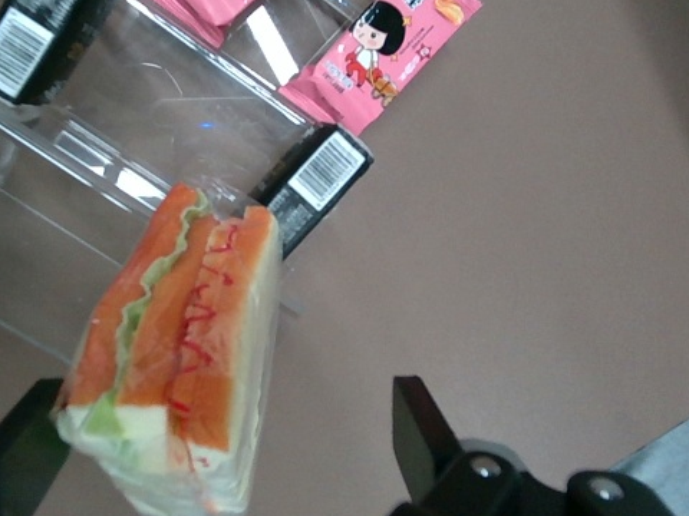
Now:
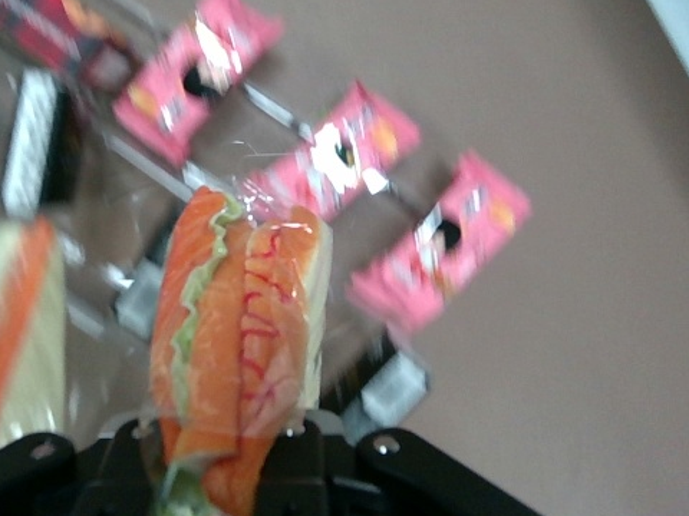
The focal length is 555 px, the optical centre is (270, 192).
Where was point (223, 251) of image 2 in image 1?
moved
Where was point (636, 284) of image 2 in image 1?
[579, 117]
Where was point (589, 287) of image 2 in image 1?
[532, 119]
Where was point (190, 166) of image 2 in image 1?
out of view
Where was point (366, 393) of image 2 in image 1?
[297, 183]
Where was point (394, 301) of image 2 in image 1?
[327, 113]
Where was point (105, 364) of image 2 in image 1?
out of view
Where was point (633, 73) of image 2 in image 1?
out of view
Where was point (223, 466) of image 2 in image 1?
moved
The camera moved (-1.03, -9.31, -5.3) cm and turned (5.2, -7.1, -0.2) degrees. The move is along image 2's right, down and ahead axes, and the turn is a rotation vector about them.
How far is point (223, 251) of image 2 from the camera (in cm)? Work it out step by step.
In image 1: it moved, so can't triangulate
Depth ≈ 13.6 cm
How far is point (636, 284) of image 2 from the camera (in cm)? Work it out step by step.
In image 1: (579, 117)
Lens distortion: small
Without the rotation = (579, 117) rotated by (-5.2, 7.1, 0.2) degrees = (673, 165)
Shift in y = 165 - 284 = -119 px
Pixels from centre = 165 - 192 = -27 px
Depth = (focal length × move down - pixels from centre × move ahead) / shift = (555 × (-9.31) - (-27) × (-5.3)) / (-119) = (-5167.05 - 143.1) / (-119) = -5310.15 / (-119) = 44.6 cm
